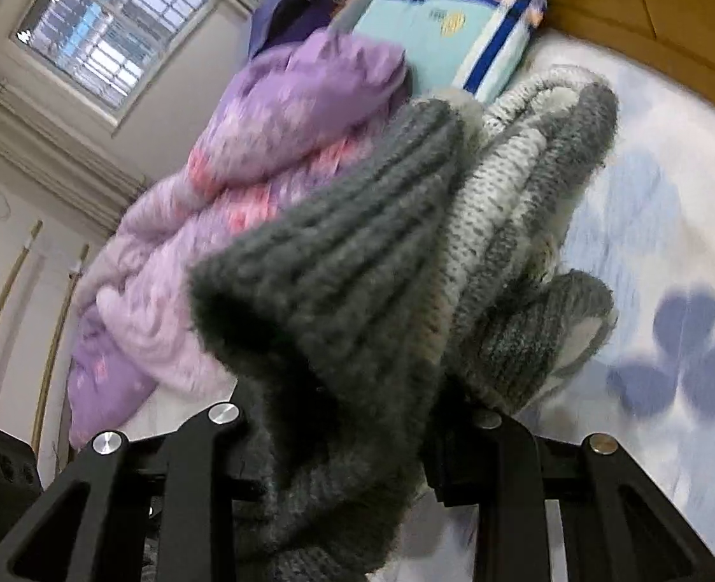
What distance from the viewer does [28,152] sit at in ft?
7.516

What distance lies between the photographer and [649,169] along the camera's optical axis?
0.351m

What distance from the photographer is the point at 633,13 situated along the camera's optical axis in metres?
0.301

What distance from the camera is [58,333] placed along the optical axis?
202.1cm

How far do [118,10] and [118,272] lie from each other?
7.966 feet

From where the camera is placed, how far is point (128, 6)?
208.1 cm

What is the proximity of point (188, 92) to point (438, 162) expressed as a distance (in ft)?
10.355

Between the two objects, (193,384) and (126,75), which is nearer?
(193,384)

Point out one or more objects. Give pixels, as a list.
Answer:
- window (116, 7)
- sweater (383, 249)

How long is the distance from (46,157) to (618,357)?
3.746 metres

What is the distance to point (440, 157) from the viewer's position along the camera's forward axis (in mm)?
80

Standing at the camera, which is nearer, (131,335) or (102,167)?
(131,335)

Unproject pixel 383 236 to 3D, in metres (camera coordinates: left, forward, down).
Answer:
(-0.005, 0.073, -0.010)

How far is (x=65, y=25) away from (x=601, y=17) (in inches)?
141.46

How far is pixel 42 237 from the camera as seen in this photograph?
8.529 feet

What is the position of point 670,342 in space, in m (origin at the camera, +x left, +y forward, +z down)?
(-0.302, 0.288, 0.062)

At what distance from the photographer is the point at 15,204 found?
2.454 metres
